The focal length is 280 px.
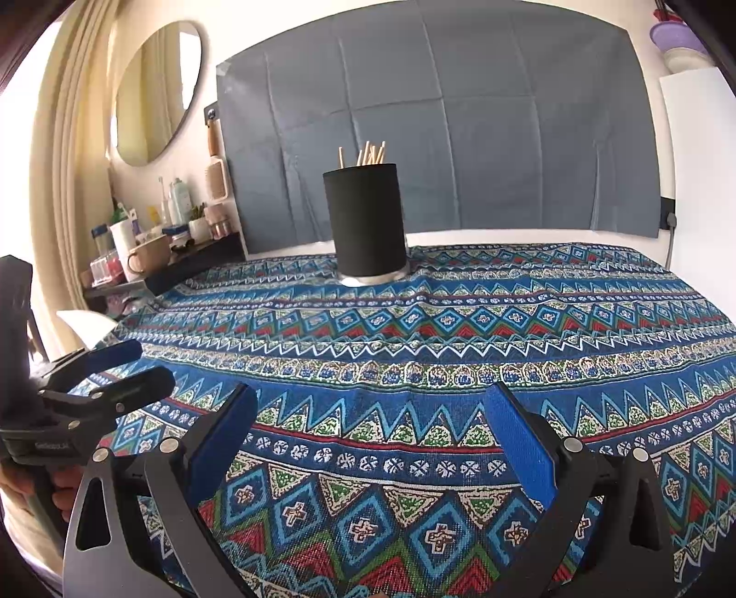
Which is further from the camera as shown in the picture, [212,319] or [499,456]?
[212,319]

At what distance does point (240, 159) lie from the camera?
25.15 inches

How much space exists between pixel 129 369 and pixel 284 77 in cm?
70.8

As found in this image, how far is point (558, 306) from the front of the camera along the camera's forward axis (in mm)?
253

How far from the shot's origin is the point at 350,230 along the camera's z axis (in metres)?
0.38

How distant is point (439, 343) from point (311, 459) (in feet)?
0.48

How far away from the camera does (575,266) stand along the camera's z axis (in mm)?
352

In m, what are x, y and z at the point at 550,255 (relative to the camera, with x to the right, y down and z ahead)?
(0.321, -0.090, 0.409)

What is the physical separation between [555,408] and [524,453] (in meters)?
0.11

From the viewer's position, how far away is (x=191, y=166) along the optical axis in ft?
2.20

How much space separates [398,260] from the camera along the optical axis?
1.320ft

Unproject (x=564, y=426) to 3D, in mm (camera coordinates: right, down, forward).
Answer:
(124, 75, 133)

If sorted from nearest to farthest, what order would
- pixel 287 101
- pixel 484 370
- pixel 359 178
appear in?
pixel 484 370 < pixel 359 178 < pixel 287 101

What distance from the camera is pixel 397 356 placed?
231 mm

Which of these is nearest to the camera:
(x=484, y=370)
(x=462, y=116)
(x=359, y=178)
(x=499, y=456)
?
(x=499, y=456)

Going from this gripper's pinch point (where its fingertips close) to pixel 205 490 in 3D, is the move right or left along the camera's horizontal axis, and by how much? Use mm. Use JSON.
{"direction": "left", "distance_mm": 48}

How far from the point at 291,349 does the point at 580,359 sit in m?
0.27

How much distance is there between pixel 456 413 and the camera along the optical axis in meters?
0.17

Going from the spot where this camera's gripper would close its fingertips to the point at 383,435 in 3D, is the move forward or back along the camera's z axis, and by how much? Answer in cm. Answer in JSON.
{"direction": "forward", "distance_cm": 3.3}

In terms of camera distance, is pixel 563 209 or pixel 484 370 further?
pixel 563 209

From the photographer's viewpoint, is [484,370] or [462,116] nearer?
[484,370]

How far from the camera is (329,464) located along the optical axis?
0.14 metres

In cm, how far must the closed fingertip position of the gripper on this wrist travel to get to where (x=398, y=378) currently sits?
8.5

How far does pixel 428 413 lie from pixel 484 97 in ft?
2.04

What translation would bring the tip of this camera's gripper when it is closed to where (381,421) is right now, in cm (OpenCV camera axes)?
(0.8, 3.8, 4.4)

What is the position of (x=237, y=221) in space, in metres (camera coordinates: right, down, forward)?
(-0.372, -0.246, 0.727)

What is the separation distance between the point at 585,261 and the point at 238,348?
1.732 feet
